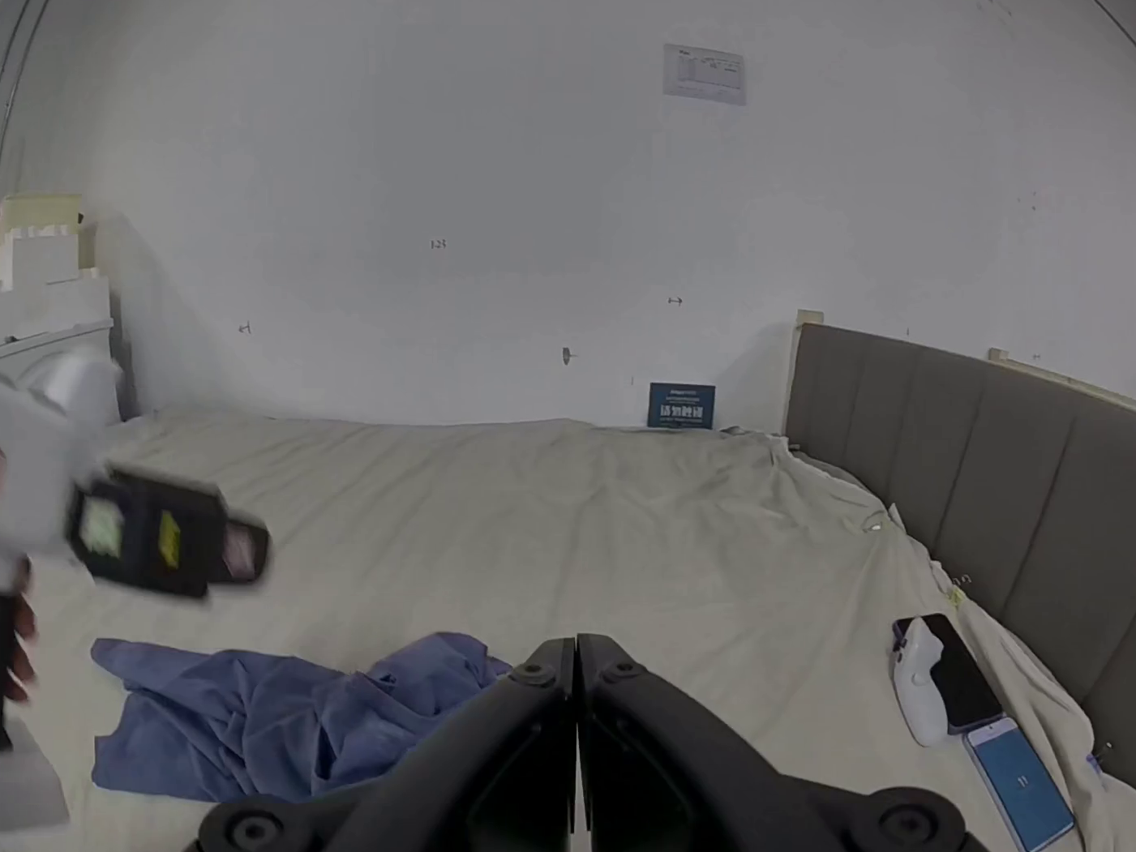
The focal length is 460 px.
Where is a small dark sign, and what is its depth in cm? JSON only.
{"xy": [674, 403], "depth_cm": 120.8}
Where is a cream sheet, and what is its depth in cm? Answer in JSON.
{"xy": [755, 576], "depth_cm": 53.5}
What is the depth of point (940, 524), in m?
0.511
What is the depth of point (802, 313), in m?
1.072
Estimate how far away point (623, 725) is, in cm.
7.3
